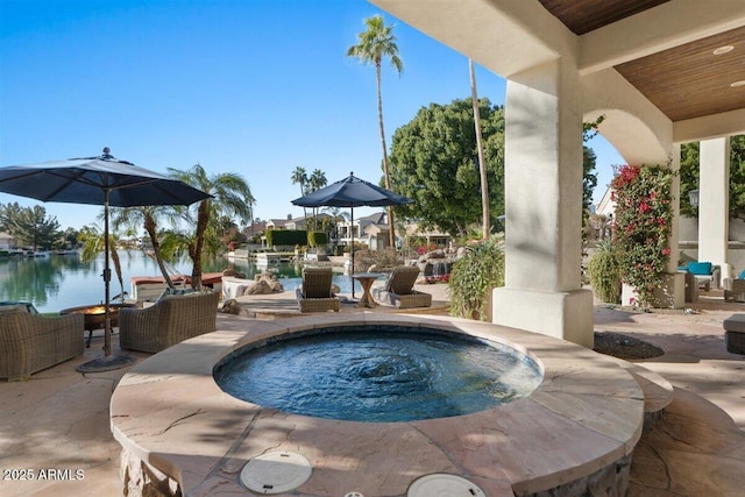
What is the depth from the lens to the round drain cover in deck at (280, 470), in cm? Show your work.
Edges: (240, 472), (312, 472)
Actual size parallel to the image plane ≈ 30.9 cm
Apparent size = 312 - 240 = 72 px
Focal length ≈ 380 px
Distance from the camera = focal length · actual size / apparent size = 380 · 30.9 / 72 = 163.1 cm
